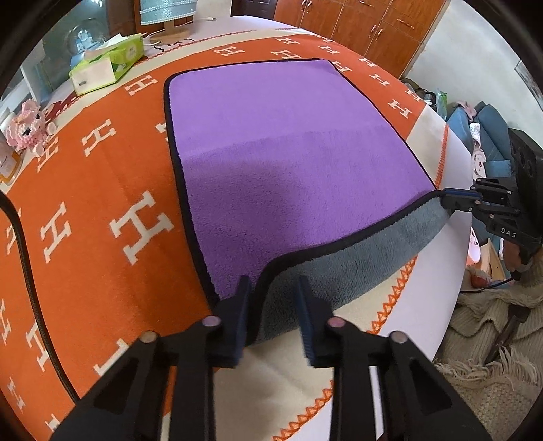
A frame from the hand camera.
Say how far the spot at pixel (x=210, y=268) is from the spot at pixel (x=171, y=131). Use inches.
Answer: The actual distance between the spot at pixel (x=210, y=268) and the spot at pixel (x=171, y=131) is close to 5.6 inches.
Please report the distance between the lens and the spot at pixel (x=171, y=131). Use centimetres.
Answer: Measured from the camera, the spot at pixel (x=171, y=131) is 17.4 centimetres away.
